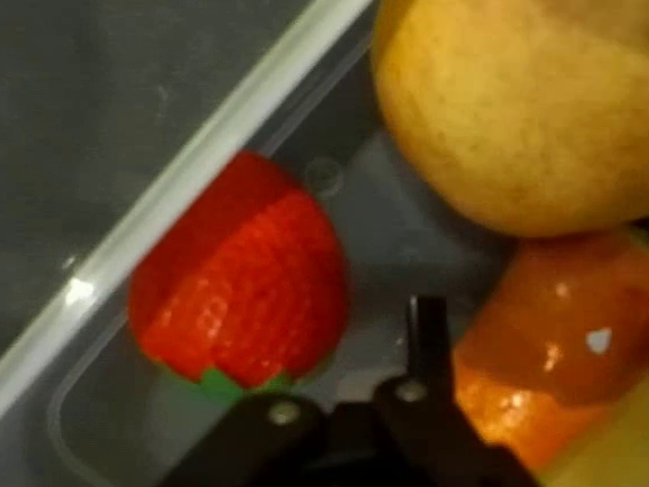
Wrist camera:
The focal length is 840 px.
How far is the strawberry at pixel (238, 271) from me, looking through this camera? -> Roughly 16.5 centimetres
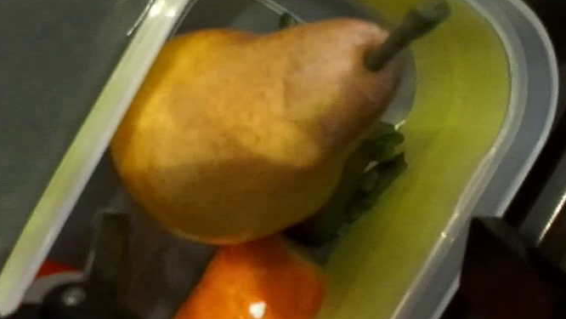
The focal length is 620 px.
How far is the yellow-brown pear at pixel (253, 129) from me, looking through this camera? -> Roughly 16.0 centimetres
